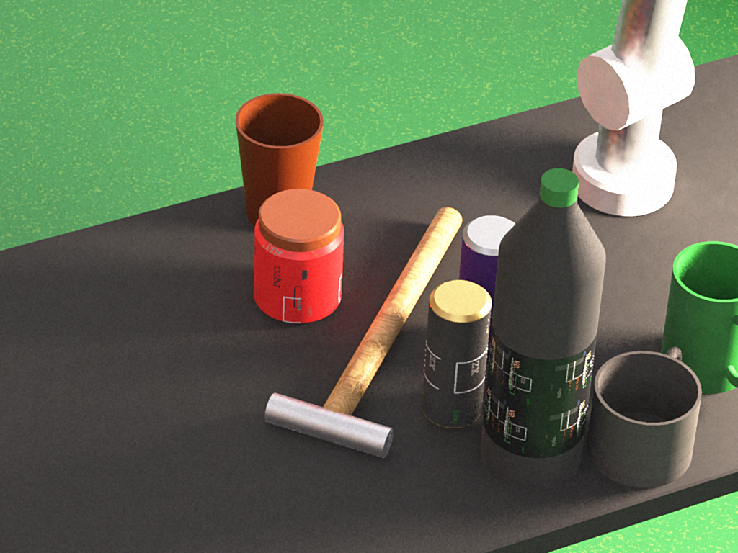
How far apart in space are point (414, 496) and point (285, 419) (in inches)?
5.31

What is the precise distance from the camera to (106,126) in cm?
397.1

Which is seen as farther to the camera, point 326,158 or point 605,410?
point 326,158

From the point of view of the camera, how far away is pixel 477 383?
2566 mm

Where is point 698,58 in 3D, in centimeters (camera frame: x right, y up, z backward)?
(46.0, 30.4, -413.3)

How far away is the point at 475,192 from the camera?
9.308ft

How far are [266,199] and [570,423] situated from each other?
1.351 feet

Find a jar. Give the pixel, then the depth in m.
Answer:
[298, 256], 2.630 m

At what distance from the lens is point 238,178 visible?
3.901m

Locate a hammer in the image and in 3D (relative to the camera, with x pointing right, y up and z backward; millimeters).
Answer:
[369,356], at (0, -71, -2625)

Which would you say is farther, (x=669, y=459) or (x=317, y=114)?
(x=317, y=114)

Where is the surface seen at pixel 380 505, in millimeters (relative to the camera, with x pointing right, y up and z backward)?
(10, -195, -2523)

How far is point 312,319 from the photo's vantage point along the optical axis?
268.1cm

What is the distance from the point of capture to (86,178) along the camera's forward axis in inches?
153.10

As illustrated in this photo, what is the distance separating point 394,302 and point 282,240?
127 millimetres

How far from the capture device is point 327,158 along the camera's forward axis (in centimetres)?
393.9

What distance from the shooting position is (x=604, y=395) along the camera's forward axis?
2.579 metres

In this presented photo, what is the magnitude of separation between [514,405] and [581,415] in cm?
6.4

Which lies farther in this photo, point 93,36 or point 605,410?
point 93,36
